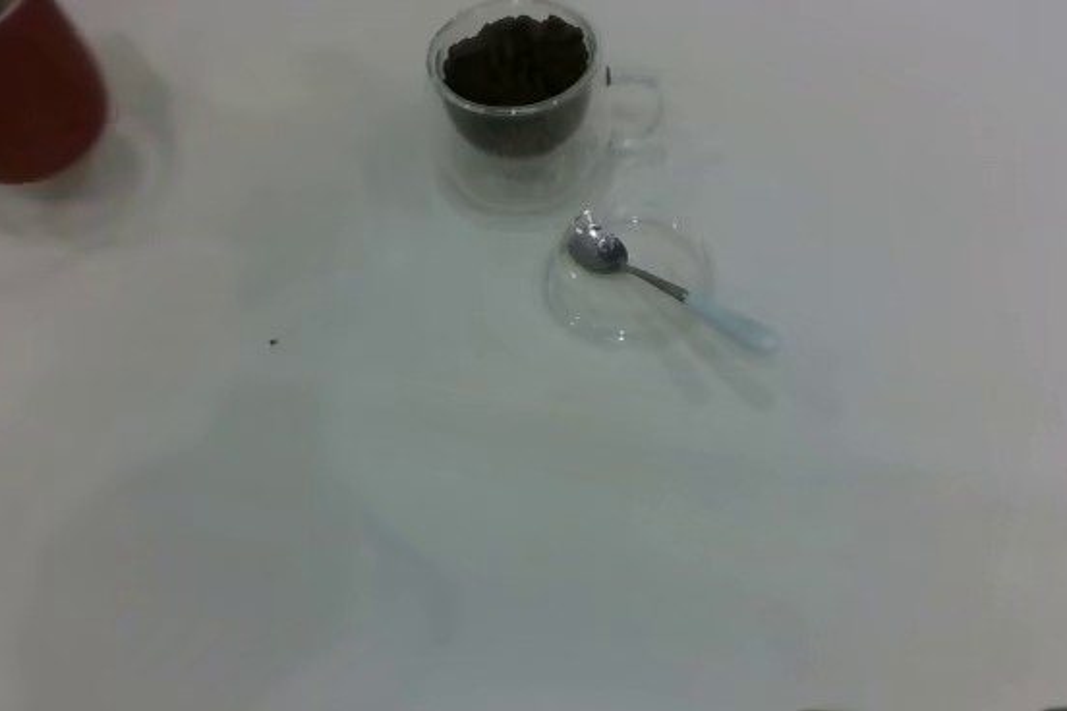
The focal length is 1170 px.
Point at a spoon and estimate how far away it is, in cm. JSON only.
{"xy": [596, 250], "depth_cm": 59.6}
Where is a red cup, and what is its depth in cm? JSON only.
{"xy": [12, 97], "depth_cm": 58.0}
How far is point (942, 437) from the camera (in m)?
0.529
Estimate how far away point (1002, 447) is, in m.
0.523
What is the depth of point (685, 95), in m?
0.657
